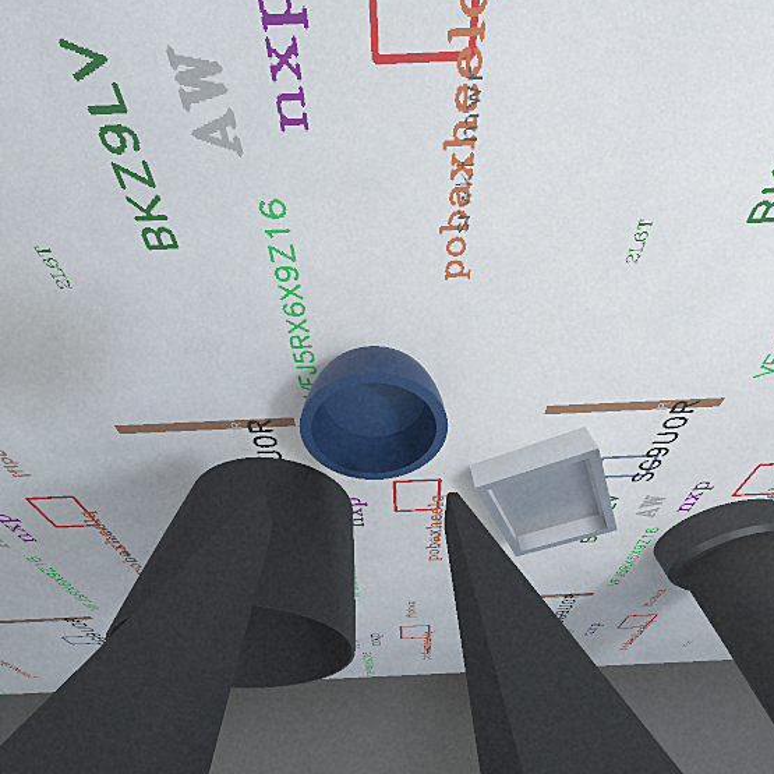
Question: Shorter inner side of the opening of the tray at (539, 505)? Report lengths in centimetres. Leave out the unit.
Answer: 5.3

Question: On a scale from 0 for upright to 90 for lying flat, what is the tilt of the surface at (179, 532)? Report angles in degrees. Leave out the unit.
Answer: 5

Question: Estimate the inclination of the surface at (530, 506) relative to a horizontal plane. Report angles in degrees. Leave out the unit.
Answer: 0

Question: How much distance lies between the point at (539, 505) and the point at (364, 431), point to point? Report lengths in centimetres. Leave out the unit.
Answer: 12.3

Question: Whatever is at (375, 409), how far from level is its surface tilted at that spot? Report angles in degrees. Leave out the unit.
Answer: 0

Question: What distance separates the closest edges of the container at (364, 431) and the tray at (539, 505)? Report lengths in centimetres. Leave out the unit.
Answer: 4.4

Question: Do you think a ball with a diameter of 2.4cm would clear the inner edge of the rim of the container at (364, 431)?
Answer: Yes

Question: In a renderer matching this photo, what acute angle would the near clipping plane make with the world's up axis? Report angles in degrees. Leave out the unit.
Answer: 52

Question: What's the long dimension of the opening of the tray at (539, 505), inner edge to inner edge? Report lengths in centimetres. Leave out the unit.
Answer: 7.3

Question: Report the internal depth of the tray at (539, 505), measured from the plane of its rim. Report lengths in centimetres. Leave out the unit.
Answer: 1.0

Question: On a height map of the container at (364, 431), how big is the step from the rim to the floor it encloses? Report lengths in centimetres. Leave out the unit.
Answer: 2.1

